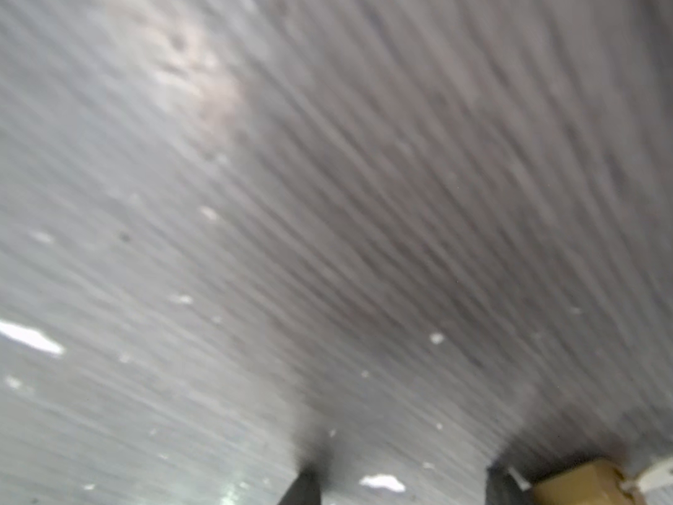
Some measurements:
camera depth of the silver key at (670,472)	7.6 centimeters
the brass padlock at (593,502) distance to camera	7.3 centimeters
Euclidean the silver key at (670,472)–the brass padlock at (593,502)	2.0 centimeters
